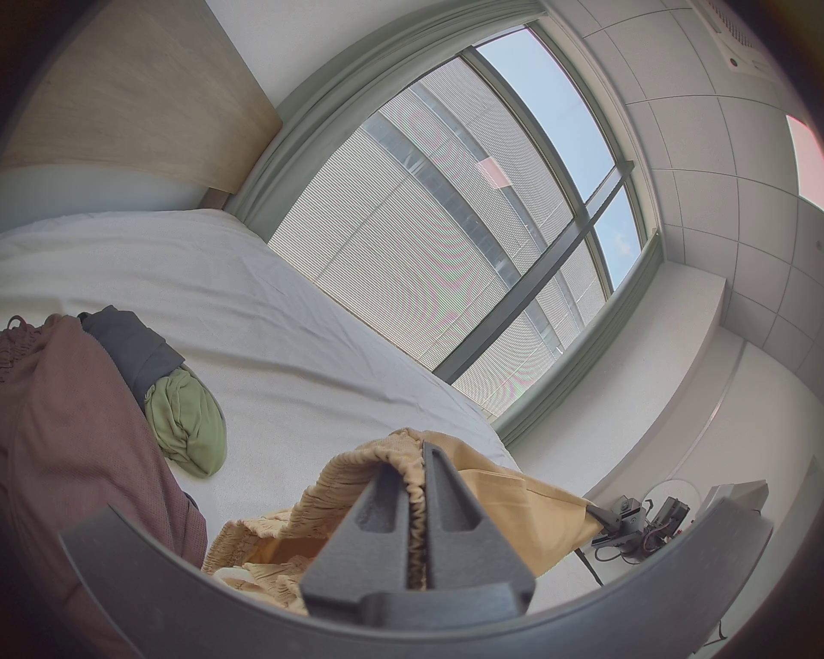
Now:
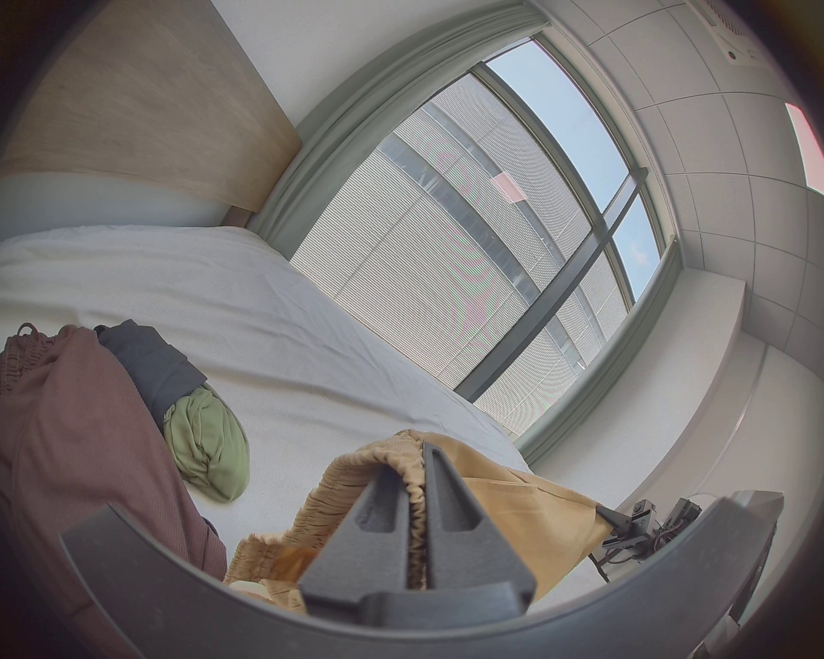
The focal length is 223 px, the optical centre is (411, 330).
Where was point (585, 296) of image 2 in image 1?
[566, 283]
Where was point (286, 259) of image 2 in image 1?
[264, 241]
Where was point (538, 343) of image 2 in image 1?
[517, 327]
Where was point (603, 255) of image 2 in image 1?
[583, 243]
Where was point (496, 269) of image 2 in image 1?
[479, 253]
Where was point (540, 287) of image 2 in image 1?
[521, 272]
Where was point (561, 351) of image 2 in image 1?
[540, 336]
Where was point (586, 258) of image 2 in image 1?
[566, 245]
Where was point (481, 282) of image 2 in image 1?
[462, 266]
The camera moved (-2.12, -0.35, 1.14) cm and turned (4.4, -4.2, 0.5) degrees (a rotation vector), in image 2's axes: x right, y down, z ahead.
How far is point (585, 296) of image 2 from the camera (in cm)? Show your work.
In image 1: (566, 283)
Lens distortion: too large to triangulate
Depth by eye ≈ 140.8 cm
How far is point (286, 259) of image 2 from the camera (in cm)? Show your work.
In image 1: (264, 241)
Lens distortion: too large to triangulate
Depth by eye ≈ 96.4 cm
